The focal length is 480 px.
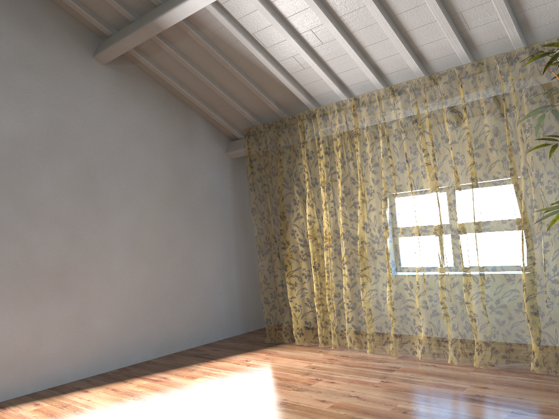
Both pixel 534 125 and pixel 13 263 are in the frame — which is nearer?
pixel 13 263

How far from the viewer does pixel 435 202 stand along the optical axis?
19.0 meters

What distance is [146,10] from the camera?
4642mm

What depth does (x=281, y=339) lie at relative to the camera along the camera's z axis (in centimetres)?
1521

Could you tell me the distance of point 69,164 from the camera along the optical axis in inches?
188

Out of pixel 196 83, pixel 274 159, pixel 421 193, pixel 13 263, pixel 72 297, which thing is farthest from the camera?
pixel 274 159

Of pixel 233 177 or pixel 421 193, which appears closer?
pixel 233 177

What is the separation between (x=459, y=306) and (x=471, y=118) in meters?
4.60

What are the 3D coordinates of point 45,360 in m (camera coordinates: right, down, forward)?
(-2.14, 1.39, 4.43)

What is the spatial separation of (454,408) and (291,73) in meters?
3.42

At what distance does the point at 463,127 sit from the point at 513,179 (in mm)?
6186

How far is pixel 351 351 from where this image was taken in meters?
4.91

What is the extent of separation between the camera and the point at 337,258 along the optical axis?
14781 mm

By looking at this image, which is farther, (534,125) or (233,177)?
(534,125)

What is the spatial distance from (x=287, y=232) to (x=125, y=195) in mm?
19548

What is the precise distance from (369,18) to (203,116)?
8.88 ft

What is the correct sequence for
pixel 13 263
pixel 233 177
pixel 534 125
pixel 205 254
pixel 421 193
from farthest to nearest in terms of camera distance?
pixel 421 193 → pixel 534 125 → pixel 233 177 → pixel 205 254 → pixel 13 263

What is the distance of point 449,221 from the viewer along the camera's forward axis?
12.2m

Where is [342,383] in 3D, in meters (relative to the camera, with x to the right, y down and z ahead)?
(0.50, 1.40, 3.90)

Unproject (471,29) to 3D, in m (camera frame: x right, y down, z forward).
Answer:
(1.58, -1.49, 3.99)

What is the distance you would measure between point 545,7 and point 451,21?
0.67 meters

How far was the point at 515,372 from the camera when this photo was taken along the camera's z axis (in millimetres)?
3817

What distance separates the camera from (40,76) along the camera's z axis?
4.65m
